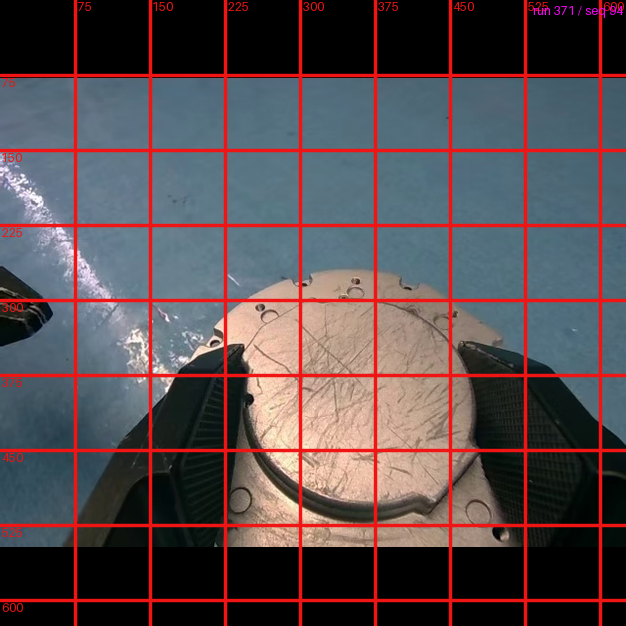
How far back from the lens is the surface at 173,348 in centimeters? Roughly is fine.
16

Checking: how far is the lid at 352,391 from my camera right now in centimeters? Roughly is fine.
9

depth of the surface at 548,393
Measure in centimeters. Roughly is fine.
7

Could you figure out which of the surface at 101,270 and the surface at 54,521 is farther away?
surface at 101,270

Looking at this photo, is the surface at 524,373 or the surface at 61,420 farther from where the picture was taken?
surface at 61,420

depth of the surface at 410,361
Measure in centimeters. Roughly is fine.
10

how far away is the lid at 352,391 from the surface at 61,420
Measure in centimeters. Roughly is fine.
12

